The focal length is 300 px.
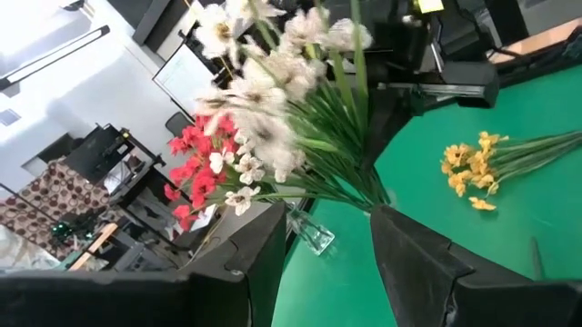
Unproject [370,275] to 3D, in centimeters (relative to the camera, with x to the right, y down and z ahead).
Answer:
(12.5, 17.7, 47.7)

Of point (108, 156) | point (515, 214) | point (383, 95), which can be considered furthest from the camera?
point (108, 156)

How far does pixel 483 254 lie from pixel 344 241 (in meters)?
0.246

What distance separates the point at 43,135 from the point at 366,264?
14.484ft

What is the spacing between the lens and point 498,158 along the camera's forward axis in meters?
0.443

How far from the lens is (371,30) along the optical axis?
21.0 centimetres

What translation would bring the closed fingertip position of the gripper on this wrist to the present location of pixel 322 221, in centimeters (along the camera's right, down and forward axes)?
(5.5, 10.4, 55.6)

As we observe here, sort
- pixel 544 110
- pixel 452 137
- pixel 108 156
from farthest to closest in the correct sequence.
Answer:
1. pixel 108 156
2. pixel 452 137
3. pixel 544 110

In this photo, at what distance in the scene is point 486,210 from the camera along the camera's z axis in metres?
0.424

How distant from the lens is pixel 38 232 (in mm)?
2945

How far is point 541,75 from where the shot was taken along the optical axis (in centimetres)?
54.3

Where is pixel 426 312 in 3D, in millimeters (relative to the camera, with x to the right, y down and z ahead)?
(32, 34, 69)

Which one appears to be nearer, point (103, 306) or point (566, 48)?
point (103, 306)

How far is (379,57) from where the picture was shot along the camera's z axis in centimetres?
25.2

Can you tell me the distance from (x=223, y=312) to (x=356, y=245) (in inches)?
20.50

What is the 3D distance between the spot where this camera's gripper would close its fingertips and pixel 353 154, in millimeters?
162

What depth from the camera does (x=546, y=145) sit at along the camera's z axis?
0.419 metres

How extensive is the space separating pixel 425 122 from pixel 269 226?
68.4 cm

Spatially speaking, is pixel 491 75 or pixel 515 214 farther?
pixel 515 214

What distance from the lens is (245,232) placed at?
0.273 ft

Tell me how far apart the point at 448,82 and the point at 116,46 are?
15.301ft

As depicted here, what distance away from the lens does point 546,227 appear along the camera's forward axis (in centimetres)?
35.8

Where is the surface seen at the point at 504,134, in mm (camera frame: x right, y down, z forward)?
(363, -55, 503)

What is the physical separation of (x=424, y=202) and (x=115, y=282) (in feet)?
1.773

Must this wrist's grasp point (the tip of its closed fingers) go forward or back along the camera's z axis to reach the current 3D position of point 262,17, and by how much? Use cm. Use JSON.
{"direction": "forward", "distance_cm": 7.3}

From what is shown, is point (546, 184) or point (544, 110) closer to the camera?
point (546, 184)

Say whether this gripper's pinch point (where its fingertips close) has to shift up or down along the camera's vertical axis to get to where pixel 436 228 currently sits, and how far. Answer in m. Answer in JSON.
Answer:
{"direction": "down", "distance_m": 0.077}
